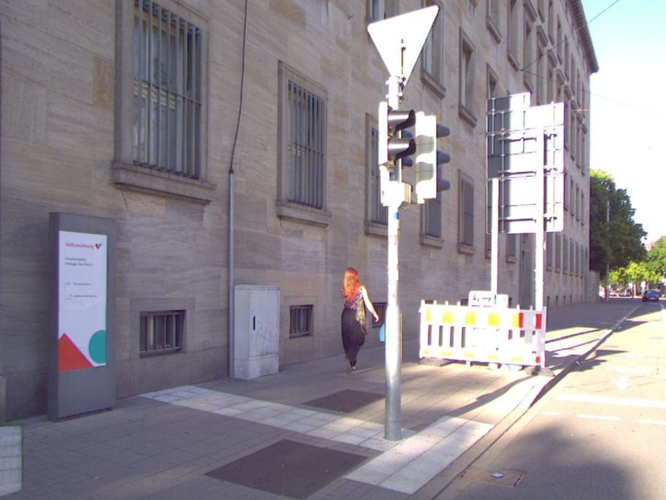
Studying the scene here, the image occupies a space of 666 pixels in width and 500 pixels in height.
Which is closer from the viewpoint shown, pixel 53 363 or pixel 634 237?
pixel 53 363

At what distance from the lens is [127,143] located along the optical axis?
23.8ft

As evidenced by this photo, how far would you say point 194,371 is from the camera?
26.6ft

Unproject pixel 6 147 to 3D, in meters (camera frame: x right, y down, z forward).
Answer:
(-3.08, -0.92, 5.97)

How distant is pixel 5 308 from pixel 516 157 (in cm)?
1377

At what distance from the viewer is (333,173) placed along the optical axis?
11745 mm

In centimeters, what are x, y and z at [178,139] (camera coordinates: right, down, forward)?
(-208, -142, 848)

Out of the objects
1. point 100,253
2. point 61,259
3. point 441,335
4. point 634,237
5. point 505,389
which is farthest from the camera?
point 634,237

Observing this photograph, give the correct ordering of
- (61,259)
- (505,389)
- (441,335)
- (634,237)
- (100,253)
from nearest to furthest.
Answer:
(61,259) → (100,253) → (505,389) → (441,335) → (634,237)

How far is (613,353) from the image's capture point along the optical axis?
14.1 metres

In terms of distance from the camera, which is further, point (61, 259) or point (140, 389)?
point (140, 389)

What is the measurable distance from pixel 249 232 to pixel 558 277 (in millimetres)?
31420

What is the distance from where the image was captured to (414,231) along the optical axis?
15.5m

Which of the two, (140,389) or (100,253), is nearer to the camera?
(100,253)

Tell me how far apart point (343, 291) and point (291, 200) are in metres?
2.01

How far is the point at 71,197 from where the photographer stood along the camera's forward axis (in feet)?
21.5

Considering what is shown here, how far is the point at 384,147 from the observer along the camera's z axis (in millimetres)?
5959

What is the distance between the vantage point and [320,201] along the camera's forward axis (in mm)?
11108

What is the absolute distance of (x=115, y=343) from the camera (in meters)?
6.50

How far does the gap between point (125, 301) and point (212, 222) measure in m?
1.86

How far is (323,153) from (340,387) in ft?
14.8

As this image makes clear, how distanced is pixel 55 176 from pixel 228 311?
319 centimetres

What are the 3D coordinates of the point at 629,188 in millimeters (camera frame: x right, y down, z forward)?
(33930, -6778, 71467)
